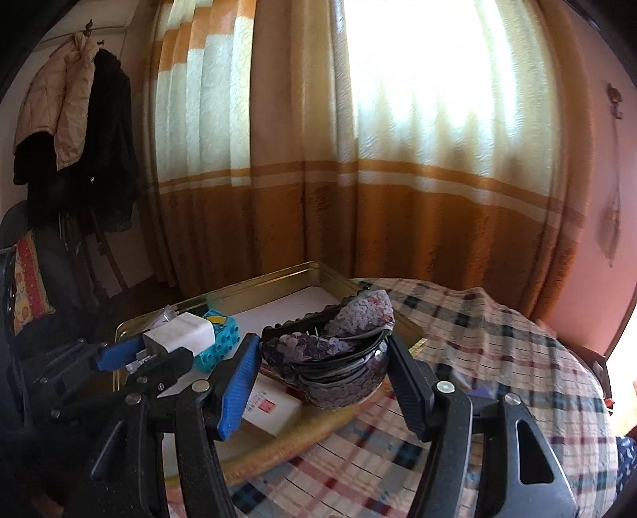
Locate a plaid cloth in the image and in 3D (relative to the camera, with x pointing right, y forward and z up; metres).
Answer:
(498, 359), at (0.219, 0.232, -0.105)

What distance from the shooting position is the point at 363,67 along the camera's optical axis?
466 mm

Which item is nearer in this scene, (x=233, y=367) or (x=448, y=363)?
(x=233, y=367)

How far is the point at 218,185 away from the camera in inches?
34.95

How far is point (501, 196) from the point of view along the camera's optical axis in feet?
1.525

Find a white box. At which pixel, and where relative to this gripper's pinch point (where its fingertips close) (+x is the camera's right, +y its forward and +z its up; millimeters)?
(271, 407), offset (-40, 40, -67)

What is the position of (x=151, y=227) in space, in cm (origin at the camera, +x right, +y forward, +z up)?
(-112.4, 131.2, 31.0)

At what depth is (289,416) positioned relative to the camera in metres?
0.163

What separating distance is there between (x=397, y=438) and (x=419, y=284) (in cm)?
26.4

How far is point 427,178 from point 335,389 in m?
0.553

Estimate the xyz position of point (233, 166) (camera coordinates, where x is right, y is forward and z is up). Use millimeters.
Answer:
(-318, 789, 394)

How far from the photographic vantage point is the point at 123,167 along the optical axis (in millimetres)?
788

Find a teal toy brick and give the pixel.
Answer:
[217,339]

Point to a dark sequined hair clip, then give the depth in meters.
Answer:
[331, 359], 0.100 meters

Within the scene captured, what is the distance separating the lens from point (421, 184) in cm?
52.5

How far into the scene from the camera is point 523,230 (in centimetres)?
44.1

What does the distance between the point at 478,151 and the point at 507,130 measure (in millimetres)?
146

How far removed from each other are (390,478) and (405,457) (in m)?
0.024

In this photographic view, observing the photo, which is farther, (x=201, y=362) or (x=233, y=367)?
(x=201, y=362)

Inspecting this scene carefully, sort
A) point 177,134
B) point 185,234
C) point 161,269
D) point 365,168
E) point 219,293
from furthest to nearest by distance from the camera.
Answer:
1. point 161,269
2. point 185,234
3. point 177,134
4. point 365,168
5. point 219,293

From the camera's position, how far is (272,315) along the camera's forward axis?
31.1cm

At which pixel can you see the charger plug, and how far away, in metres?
[179,333], 0.150 metres
